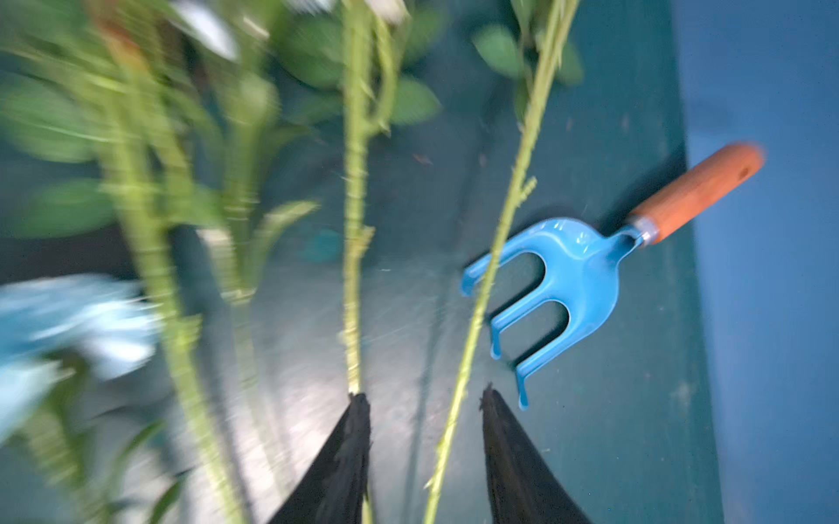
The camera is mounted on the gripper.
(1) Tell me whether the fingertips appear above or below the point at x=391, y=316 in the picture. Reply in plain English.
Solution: In the picture, the fingertips are below the point at x=391, y=316.
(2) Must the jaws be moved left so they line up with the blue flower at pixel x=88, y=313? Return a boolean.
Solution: true
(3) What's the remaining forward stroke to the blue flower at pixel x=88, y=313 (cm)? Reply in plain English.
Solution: The approach depth from the fingertips to the blue flower at pixel x=88, y=313 is about 3 centimetres.
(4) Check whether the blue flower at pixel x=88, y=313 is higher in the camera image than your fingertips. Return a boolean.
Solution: True.
